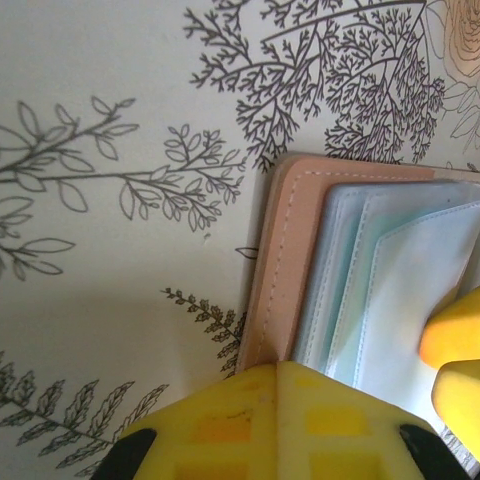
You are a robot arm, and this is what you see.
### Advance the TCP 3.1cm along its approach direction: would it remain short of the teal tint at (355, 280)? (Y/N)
N

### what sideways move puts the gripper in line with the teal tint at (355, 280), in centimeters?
Right 2.0cm

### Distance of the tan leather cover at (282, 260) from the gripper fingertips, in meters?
0.032m

